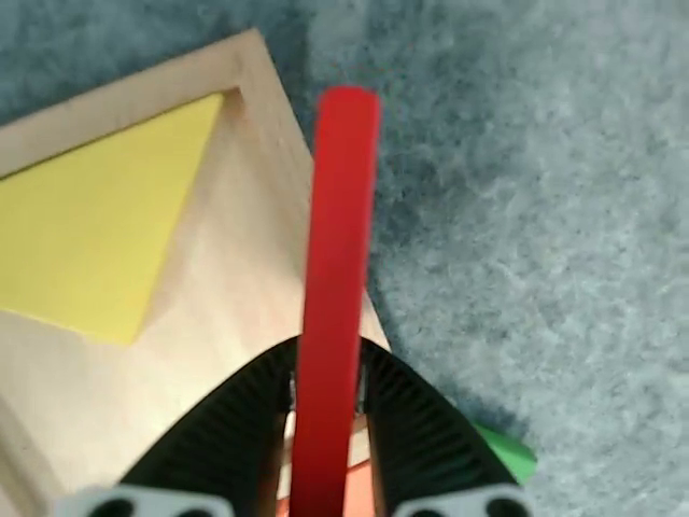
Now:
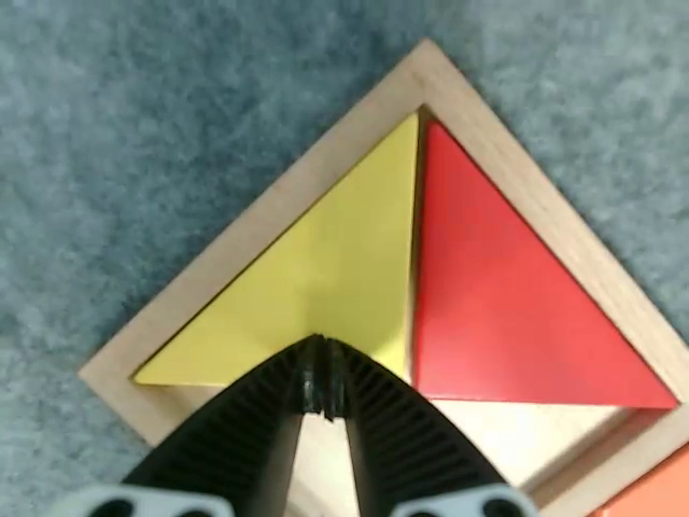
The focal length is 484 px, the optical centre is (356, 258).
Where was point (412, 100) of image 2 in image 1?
[228, 79]
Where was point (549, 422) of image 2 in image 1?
hidden
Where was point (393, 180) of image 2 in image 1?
[188, 140]
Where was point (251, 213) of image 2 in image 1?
[39, 119]
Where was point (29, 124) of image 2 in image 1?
out of view
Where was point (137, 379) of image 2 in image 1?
out of view
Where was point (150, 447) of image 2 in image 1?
out of view
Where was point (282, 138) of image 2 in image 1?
[101, 64]
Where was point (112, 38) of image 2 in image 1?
out of view
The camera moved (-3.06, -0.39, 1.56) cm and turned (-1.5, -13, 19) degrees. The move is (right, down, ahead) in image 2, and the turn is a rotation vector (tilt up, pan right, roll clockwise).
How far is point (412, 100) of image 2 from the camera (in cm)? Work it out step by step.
Match in image 1: (228, 79)
Lens distortion: small
Without the rotation = (228, 79) rotated by (1.5, 13, -19) degrees = (287, 105)
Disparity in x = 287 - 412 = -125 px
Pixels from centre = 287 - 356 = -69 px
Depth = (focal length * move right - pixels from centre * move ahead) / disparity = (484 * (-3.06) - (-69) * 1.56) / (-125) = (-1481.04 - (-107.64)) / (-125) = -1373.4 / (-125) = 11.0 cm
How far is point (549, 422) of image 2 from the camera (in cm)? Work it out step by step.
Match in image 1: hidden, so can't triangulate
Depth ≈ 13.3 cm
